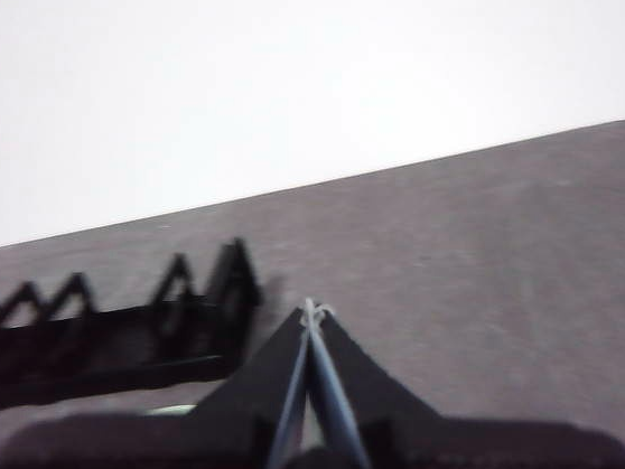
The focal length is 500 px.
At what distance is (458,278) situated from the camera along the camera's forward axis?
19.20 inches

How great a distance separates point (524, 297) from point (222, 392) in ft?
1.331

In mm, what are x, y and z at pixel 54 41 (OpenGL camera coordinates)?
(-371, 278, -725)

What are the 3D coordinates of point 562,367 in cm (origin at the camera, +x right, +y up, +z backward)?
(17.9, -9.5, -36.5)

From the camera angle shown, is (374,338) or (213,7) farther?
(213,7)

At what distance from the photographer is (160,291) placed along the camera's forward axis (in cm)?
46.2

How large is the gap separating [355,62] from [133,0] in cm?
31.8

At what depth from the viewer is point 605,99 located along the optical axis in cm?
71.2

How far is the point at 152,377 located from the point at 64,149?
0.503 metres

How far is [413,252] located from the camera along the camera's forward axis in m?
0.547

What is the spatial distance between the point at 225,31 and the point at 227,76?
0.200 ft

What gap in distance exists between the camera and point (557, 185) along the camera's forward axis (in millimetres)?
601

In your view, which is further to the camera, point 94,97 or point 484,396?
point 94,97

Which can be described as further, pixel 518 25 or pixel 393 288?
pixel 518 25

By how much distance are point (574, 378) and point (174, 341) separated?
337 millimetres

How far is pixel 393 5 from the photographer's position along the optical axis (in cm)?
67.5

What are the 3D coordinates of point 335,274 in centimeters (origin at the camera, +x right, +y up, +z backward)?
(2.5, -4.4, -54.8)

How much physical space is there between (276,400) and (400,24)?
691 millimetres

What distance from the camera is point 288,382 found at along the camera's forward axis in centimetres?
9.0

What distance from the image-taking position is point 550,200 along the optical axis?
1.879ft

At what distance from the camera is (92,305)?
558 millimetres

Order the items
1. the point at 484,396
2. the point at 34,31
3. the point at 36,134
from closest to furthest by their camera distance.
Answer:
1. the point at 484,396
2. the point at 34,31
3. the point at 36,134

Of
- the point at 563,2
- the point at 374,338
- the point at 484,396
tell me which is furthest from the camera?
the point at 563,2
